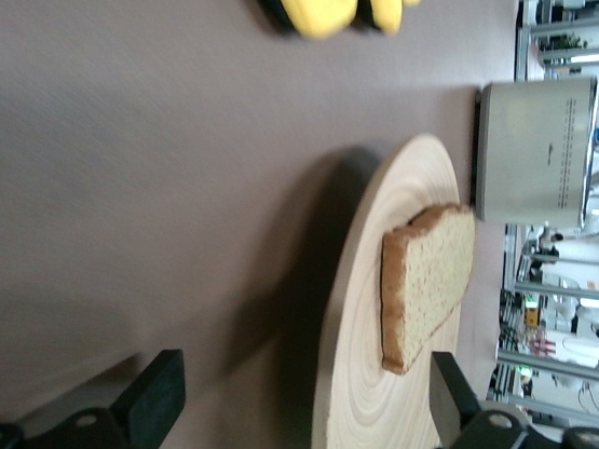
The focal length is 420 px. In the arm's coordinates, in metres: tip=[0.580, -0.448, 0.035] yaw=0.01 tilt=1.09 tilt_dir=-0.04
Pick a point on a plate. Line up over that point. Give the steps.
Plate: at (383, 385)
Spot straight below the gripper: (224, 355)
Gap right in the image ≈ 0.119 m
Gap up in the image ≈ -0.067 m
Image right, in the arm's axes = (cos(yaw), sin(yaw)) = (cos(0.01), sin(0.01)) = (1.000, 0.010)
Image up, in the arm's axes = (-sin(yaw), cos(yaw)) = (-0.010, 1.000)
Move = gap right × image right + gap up × image up = 0.119 × (1.000, 0.010) + (-0.067) × (-0.010, 1.000) = (0.120, -0.066) m
Goal = tip + move = (0.580, -0.448) + (0.120, -0.066) = (0.700, -0.514) m
Distance to move = √(0.120² + (-0.066)²) = 0.137 m
Lined up already (within 0.02 m)? 0.137 ≥ 0.02, so no
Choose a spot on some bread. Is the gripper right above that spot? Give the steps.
Bread: at (427, 283)
Spot straight below the gripper: (224, 355)
Gap right in the image ≈ 0.154 m
Gap up in the image ≈ -0.003 m
Image right, in the arm's axes = (cos(yaw), sin(yaw)) = (cos(0.01), sin(0.01)) = (1.000, 0.010)
Image up, in the arm's axes = (-sin(yaw), cos(yaw)) = (-0.010, 1.000)
Move = gap right × image right + gap up × image up = 0.154 × (1.000, 0.010) + (-0.003) × (-0.010, 1.000) = (0.154, -0.001) m
Goal = tip + move = (0.580, -0.448) + (0.154, -0.001) = (0.734, -0.449) m
Distance to move = √(0.154² + (-0.001)²) = 0.154 m
Lined up (within 0.02 m)? 0.154 ≥ 0.02, so no
